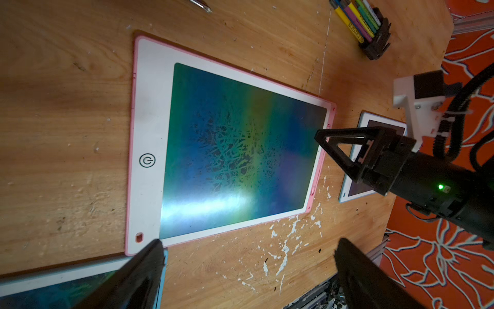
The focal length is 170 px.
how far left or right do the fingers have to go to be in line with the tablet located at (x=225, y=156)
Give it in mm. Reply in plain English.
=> The horizontal offset in the image from the tool tip to the tablet located at (x=225, y=156) is 28 millimetres left.
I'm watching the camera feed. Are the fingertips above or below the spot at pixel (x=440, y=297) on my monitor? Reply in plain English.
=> In the frame, the fingertips are above the spot at pixel (x=440, y=297).
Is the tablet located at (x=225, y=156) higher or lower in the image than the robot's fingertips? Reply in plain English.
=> The tablet located at (x=225, y=156) is higher in the image.
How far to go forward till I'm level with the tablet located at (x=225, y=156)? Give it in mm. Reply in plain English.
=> To be level with the tablet located at (x=225, y=156), the gripper must still advance 116 millimetres.
